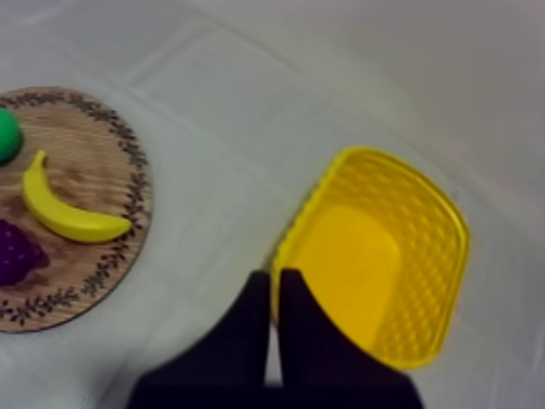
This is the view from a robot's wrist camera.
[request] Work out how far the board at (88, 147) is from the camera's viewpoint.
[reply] 457 millimetres
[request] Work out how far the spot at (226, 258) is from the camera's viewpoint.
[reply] 448 millimetres
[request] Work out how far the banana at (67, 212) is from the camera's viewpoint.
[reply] 384 millimetres
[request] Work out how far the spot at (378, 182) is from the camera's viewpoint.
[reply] 471 millimetres
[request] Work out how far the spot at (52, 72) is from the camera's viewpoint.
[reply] 491 millimetres
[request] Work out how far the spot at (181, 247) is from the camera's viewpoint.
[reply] 440 millimetres
